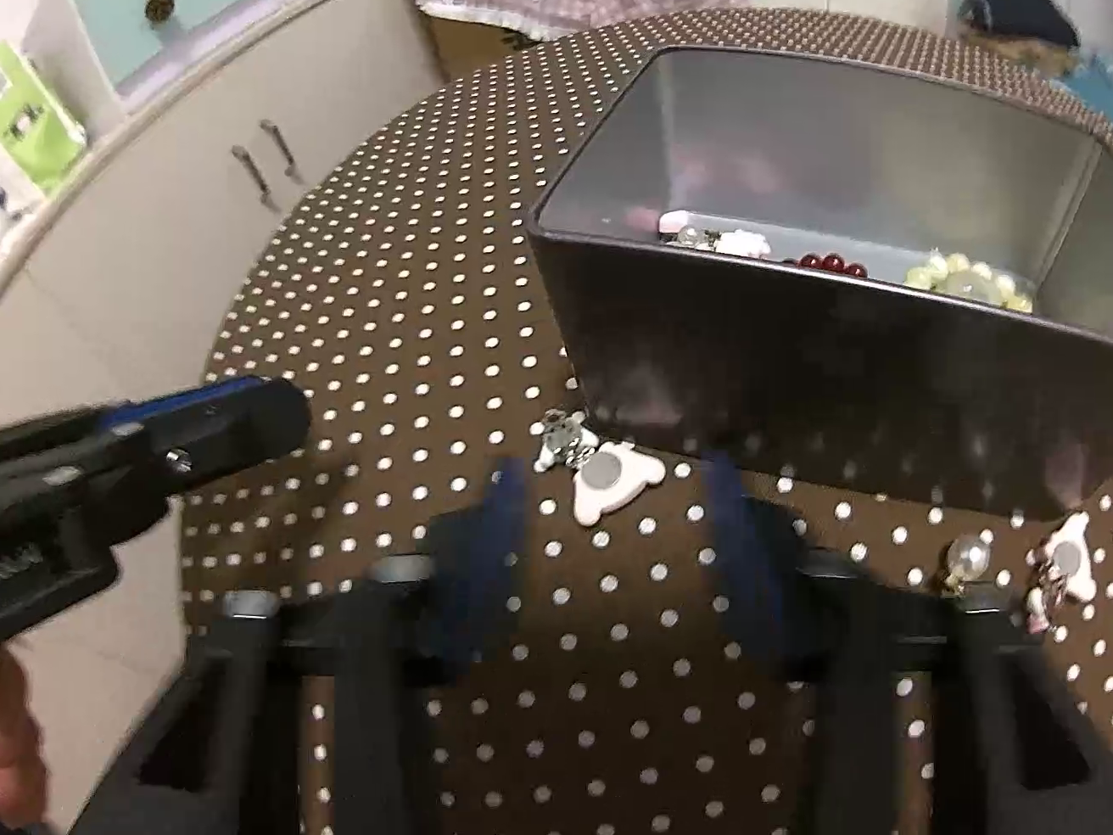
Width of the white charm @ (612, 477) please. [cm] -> approx. 2.1 centimeters
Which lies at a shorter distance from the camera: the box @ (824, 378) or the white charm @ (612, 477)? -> the box
